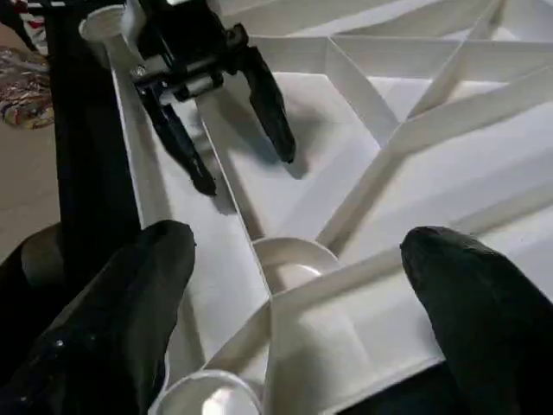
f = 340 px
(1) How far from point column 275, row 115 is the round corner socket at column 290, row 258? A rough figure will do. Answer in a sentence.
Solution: As the crow flies, the round corner socket at column 290, row 258 to point column 275, row 115 is 96 mm.
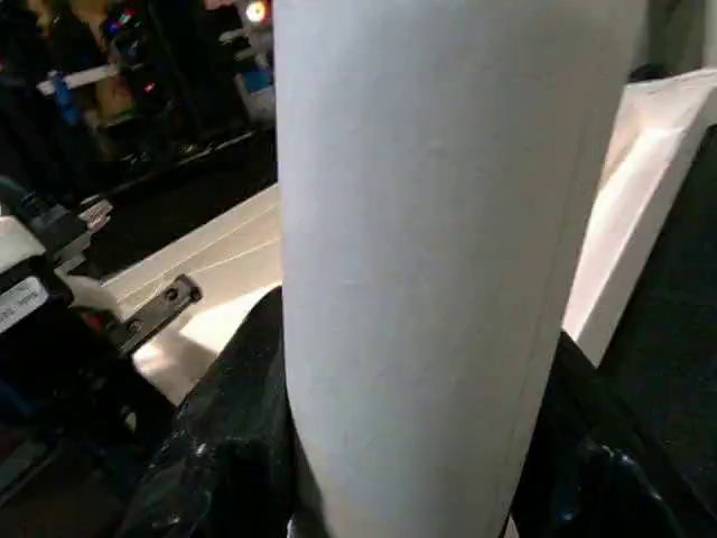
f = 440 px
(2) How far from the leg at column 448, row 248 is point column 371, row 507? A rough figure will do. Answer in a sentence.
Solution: As the crow flies, point column 371, row 507 to the leg at column 448, row 248 is 43 mm.
